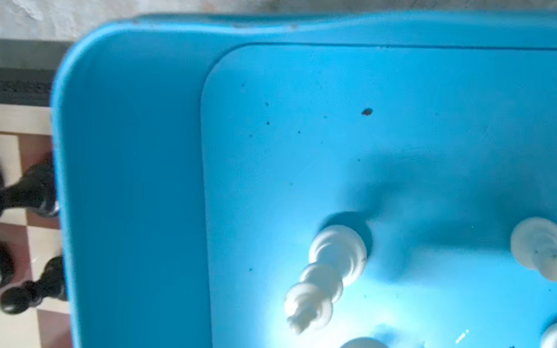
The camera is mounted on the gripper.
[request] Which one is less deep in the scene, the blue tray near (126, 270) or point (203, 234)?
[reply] blue tray near (126, 270)
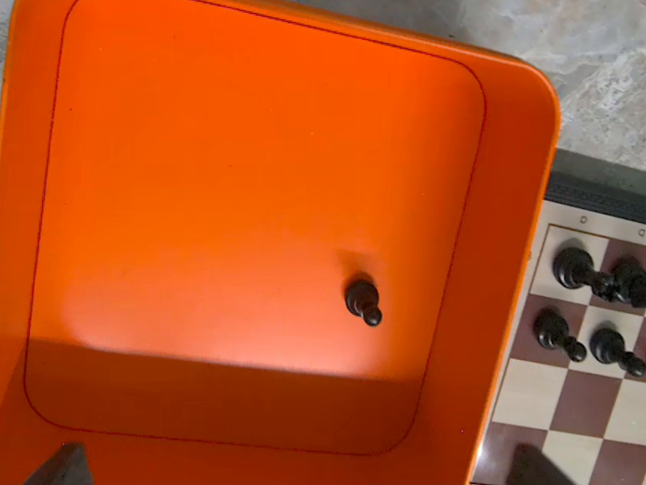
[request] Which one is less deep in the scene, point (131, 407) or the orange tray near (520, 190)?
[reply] orange tray near (520, 190)
